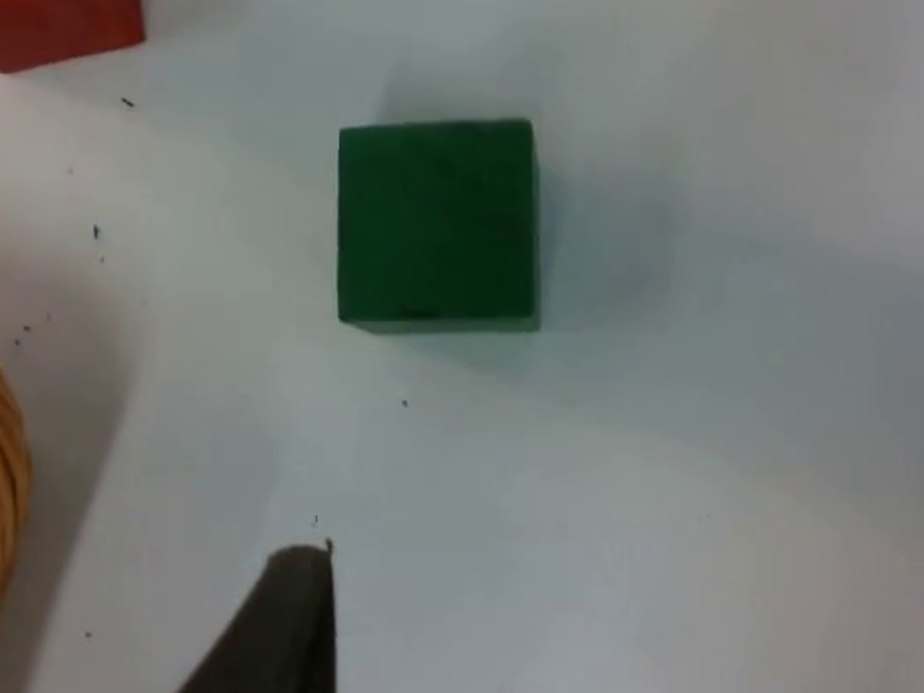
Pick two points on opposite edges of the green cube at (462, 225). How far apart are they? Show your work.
Physical span ~ 4.9 cm
Opposite edges: (340, 227), (538, 224)
Span in the image = sqrt((538 - 340)**2 + (227 - 224)**2) = 198 px
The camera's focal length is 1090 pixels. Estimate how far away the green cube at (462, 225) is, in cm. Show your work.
Depth = focal length * physical span / span in the image = 1090 * 4.9 / 198 = 27.0 cm
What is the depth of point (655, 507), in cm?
30.2
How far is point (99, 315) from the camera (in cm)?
33.4
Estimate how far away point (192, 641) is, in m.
0.319
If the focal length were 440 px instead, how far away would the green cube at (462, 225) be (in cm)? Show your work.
Depth = focal length * physical span / span in the image = 440 * 4.9 / 198 = 10.9 cm
